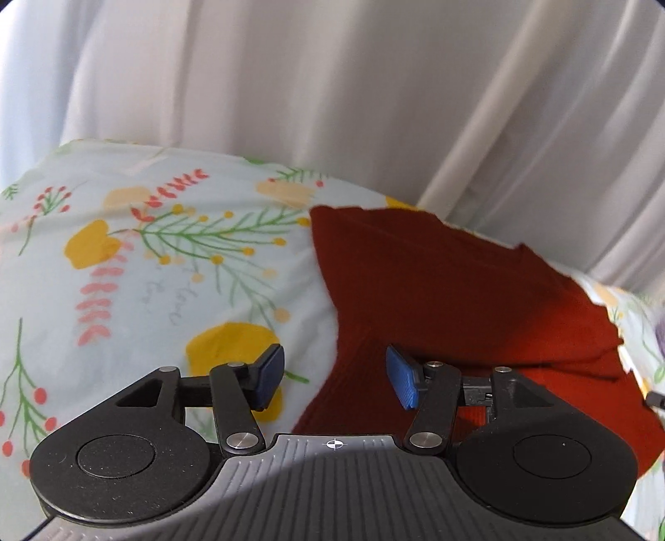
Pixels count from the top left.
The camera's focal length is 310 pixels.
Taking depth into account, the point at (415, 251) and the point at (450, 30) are 280 mm apart.
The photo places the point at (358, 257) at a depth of 285 mm.
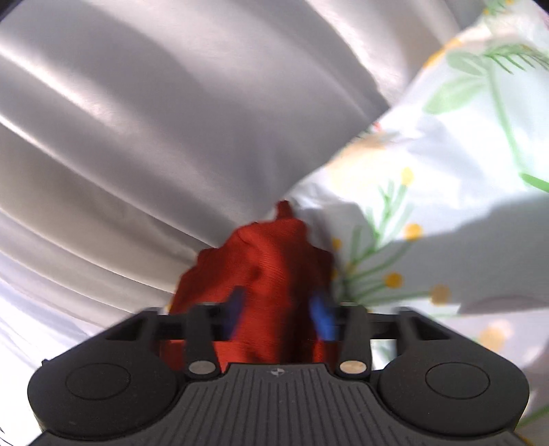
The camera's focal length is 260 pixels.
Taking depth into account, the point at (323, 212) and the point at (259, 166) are 145 mm apart.
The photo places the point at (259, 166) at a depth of 336 mm.
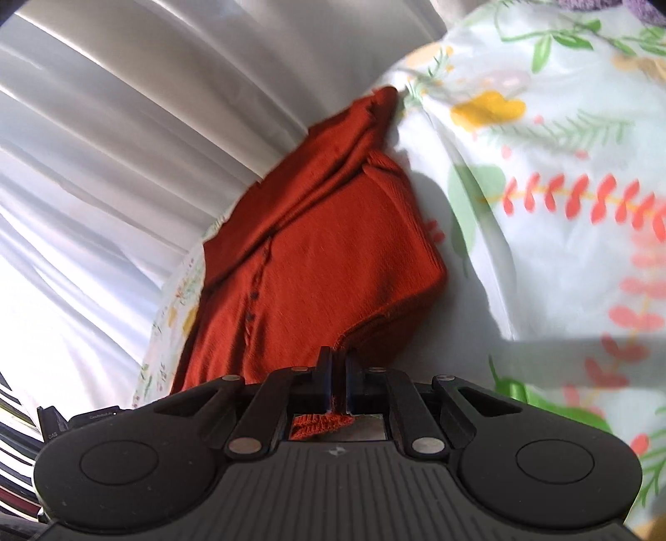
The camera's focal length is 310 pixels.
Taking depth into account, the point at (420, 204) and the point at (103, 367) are 1044 mm apart.
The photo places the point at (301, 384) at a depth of 93 mm.
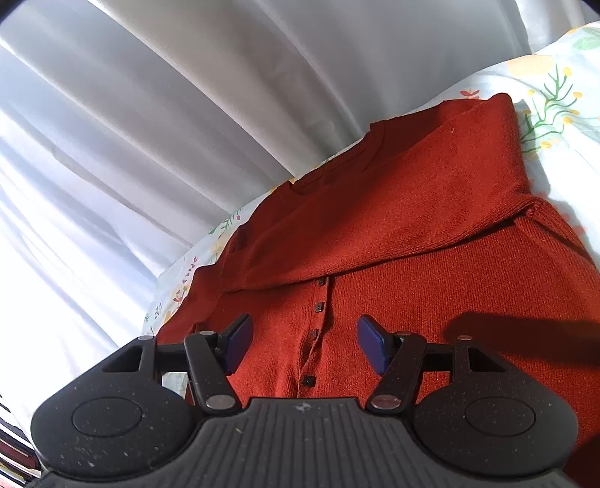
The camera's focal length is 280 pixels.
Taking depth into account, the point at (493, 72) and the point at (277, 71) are 279 mm apart.
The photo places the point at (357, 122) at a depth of 368 mm.
